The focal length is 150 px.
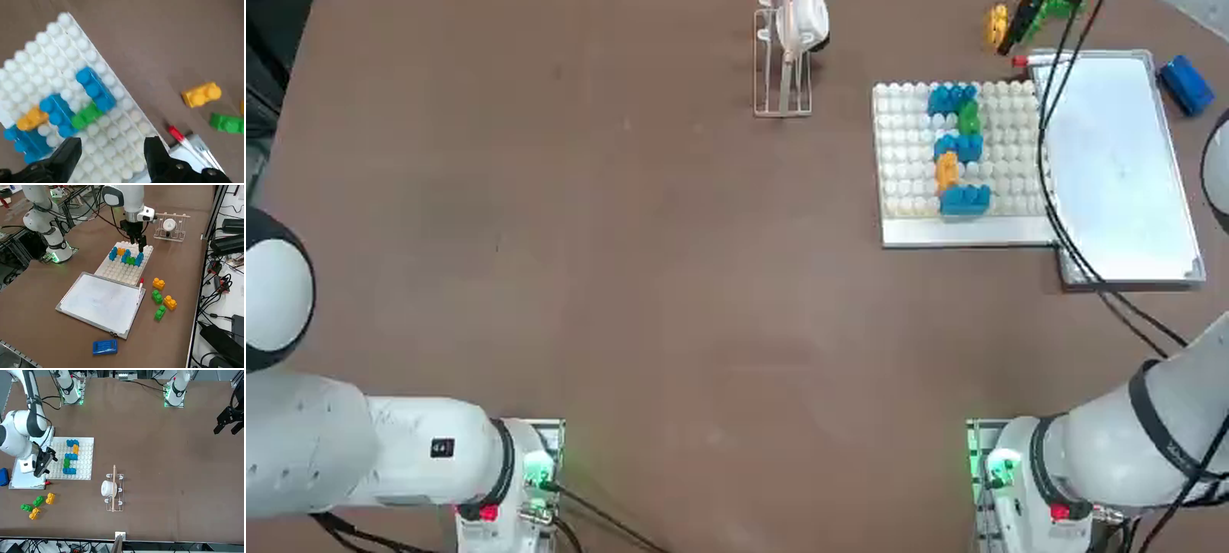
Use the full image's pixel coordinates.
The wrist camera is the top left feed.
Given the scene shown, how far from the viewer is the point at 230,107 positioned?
33.6 centimetres

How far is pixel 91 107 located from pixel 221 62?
0.989 ft

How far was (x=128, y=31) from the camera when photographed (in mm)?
336

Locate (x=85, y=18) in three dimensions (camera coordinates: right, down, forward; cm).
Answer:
(-8.7, -17.2, 34.0)

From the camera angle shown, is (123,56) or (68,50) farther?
(123,56)

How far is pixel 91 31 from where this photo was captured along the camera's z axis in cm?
34.1

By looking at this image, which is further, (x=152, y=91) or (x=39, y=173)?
(x=152, y=91)

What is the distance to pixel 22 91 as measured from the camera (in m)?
0.332

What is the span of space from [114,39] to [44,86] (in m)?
0.188

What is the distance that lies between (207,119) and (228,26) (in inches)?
8.31

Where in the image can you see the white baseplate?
(114,137)

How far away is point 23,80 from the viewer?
0.327m

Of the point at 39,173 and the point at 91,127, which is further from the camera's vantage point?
the point at 91,127

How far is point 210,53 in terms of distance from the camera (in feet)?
1.078

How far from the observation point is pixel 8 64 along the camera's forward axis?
1.056 feet

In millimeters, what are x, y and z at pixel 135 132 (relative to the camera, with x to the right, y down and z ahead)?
(27, 86, 319)

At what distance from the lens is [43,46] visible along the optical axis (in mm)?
320

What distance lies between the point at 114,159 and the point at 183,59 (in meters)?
0.272
